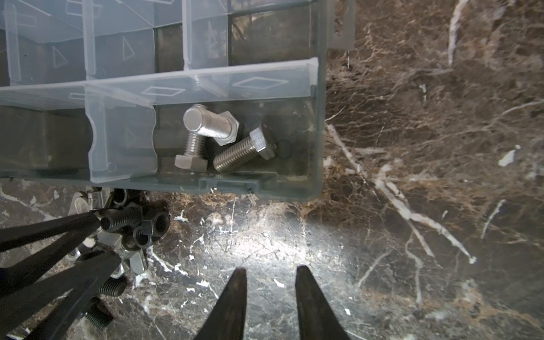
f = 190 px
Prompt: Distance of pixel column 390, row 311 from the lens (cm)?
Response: roughly 14.6 cm

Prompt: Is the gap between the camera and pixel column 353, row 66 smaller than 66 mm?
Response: no

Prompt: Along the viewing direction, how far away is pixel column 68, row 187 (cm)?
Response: roughly 21.5 cm

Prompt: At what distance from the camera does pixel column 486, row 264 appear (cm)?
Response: roughly 13.0 cm

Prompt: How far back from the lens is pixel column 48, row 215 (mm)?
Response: roughly 224 mm

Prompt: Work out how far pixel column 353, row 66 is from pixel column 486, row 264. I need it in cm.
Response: roughly 15.8 cm

